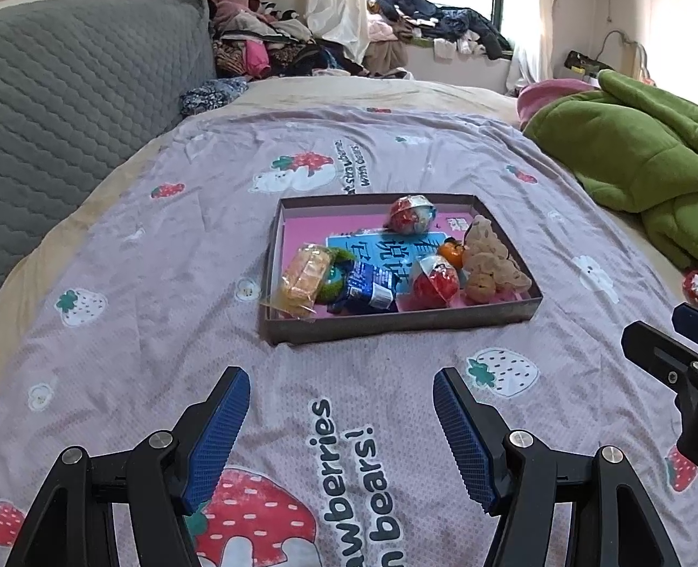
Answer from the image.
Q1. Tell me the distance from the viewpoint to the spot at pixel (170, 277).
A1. Roughly 374 mm.

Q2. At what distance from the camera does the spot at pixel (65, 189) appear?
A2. Roughly 522 mm.

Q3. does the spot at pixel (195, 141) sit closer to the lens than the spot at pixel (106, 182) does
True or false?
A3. False.

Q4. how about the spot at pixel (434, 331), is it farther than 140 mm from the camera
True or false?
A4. True.

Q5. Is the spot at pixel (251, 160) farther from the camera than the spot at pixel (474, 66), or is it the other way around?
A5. The spot at pixel (474, 66).

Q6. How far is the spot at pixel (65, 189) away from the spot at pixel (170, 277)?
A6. Roughly 483 mm.

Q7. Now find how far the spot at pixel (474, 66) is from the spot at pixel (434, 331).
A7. Roughly 2904 mm.

